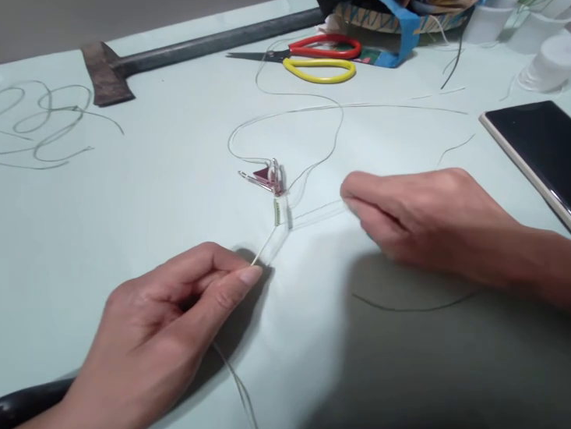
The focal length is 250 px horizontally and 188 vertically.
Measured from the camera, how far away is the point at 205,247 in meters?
0.166

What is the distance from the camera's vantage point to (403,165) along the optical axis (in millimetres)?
201

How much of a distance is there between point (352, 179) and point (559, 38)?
0.905 ft

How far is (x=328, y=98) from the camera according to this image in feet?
0.791

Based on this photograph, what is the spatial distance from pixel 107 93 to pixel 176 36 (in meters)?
0.126

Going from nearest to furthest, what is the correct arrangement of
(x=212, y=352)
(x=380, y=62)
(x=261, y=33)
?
(x=212, y=352) < (x=380, y=62) < (x=261, y=33)

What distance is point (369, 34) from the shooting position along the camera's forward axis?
0.865 ft

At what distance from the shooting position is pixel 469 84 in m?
0.210

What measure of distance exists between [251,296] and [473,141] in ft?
0.856

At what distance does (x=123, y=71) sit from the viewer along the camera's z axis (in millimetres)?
300

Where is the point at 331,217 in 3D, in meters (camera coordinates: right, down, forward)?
(0.041, 0.003, 0.204)

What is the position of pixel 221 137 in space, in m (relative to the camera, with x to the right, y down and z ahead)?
(-0.062, -0.105, 0.254)

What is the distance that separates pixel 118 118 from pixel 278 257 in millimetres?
268

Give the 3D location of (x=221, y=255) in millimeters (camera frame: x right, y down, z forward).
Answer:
(-36, 32, 166)

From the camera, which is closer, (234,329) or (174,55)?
(234,329)

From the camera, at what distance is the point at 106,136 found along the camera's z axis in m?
0.286

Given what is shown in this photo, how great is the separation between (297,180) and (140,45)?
0.315 meters

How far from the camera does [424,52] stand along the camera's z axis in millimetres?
232

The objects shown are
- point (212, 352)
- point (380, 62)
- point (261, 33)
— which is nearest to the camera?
point (212, 352)

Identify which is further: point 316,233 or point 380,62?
point 380,62

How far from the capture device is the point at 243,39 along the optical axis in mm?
285

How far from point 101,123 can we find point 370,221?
1.049 feet
